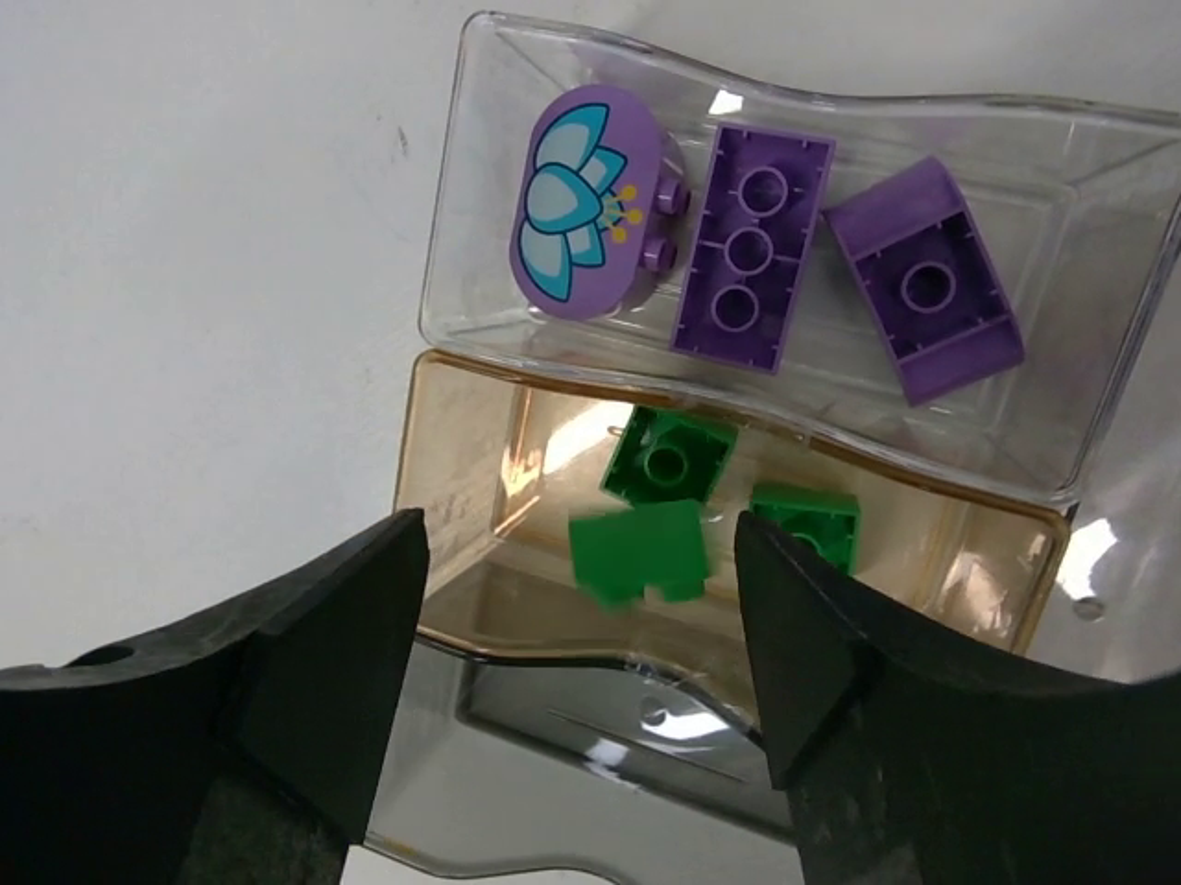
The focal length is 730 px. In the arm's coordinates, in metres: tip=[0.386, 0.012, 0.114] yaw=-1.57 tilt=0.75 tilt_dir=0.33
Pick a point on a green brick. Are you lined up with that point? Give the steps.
Green brick: pixel (639, 552)
Going straight down, the gripper lands at: (660, 462)
Error right in the image ≈ -0.004 m
Error up in the image ≈ -0.026 m
Image right, in the arm's axes = (cos(yaw), sin(yaw)) = (cos(-1.57), sin(-1.57)) = (0.001, -1.000)
Image up, in the arm's axes = (-sin(yaw), cos(yaw)) = (1.000, 0.001)
Move = error right × image right + error up × image up = -0.004 × (0.001, -1.000) + (-0.026) × (1.000, 0.001) = (-0.026, 0.004) m
Goal = tip + move = (0.386, 0.012) + (-0.026, 0.004) = (0.360, 0.016) m
Distance to move = √((-0.026)² + 0.004²) = 0.026 m
Lined up (within 0.02 m)? 0.026 ≥ 0.02, so no
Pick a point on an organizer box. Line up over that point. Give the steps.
Organizer box: pixel (443, 277)
Going straight down, the gripper lands at: (660, 462)
Error right in the image ≈ -0.082 m
Error up in the image ≈ 0.056 m
Image right, in the arm's axes = (cos(yaw), sin(yaw)) = (cos(-1.57), sin(-1.57)) = (0.001, -1.000)
Image up, in the arm's axes = (-sin(yaw), cos(yaw)) = (1.000, 0.001)
Move = error right × image right + error up × image up = -0.082 × (0.001, -1.000) + 0.056 × (1.000, 0.001) = (0.056, 0.082) m
Goal = tip + move = (0.386, 0.012) + (0.056, 0.082) = (0.442, 0.094) m
Distance to move = √(0.056² + 0.082²) = 0.099 m
Lined up before the move (within 0.02 m)? 0.099 ≥ 0.02, so no
